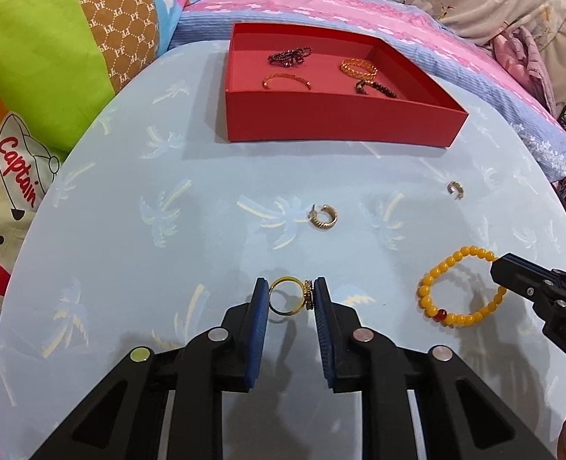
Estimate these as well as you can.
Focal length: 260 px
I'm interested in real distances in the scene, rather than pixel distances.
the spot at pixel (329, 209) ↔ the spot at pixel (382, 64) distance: 12.5 inches.
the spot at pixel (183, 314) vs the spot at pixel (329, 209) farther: The spot at pixel (329, 209).
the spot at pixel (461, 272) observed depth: 6.4 inches.
